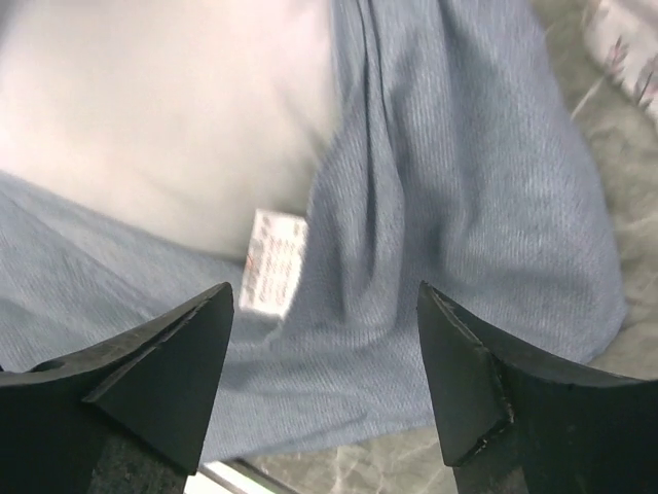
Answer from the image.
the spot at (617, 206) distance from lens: 9.8 in
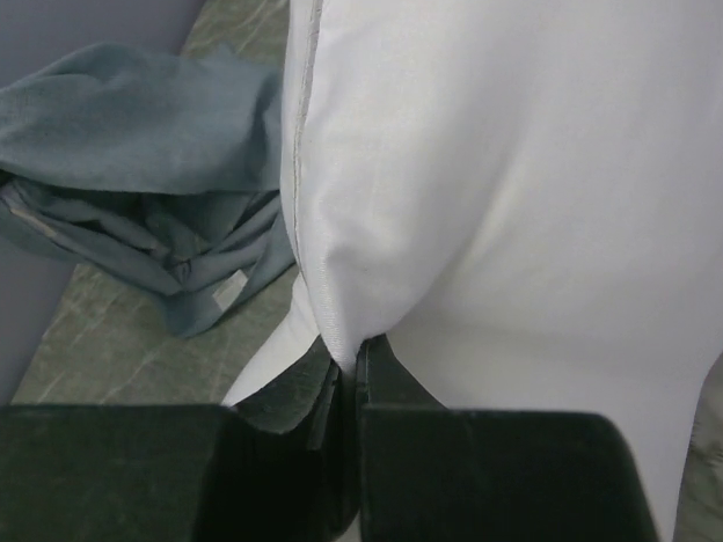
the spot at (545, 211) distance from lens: 7.0 in
